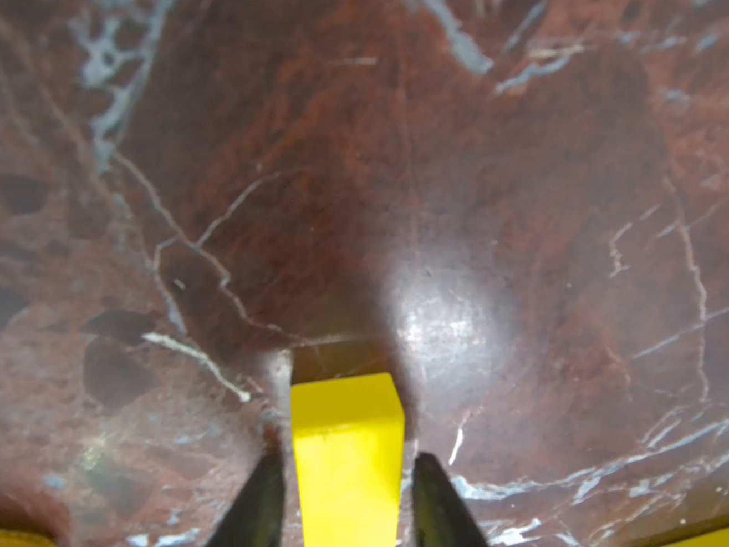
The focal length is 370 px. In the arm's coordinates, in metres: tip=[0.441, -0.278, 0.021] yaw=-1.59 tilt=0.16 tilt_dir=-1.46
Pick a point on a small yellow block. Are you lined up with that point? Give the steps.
Small yellow block: at (348, 422)
Where the gripper would land: (348, 473)
Offset right in the picture ≈ 0.000 m
Offset up in the picture ≈ 0.024 m
Picture right, in the arm's axes = (cos(yaw), sin(yaw)) = (cos(-1.59), sin(-1.59)) = (-0.019, -1.000)
Picture up, in the arm's axes = (-sin(yaw), cos(yaw)) = (1.000, -0.019)
Move = offset right × picture right + offset up × picture up = 0.000 × (-0.019, -1.000) + 0.024 × (1.000, -0.019) = (0.024, 0.000) m
New position = tip + move = (0.441, -0.278) + (0.024, 0.000) = (0.465, -0.278) m
Length of the move = √(0.024² + 0.000²) = 0.024 m
Lined up (within 0.02 m)? 0.024 ≥ 0.02, so no
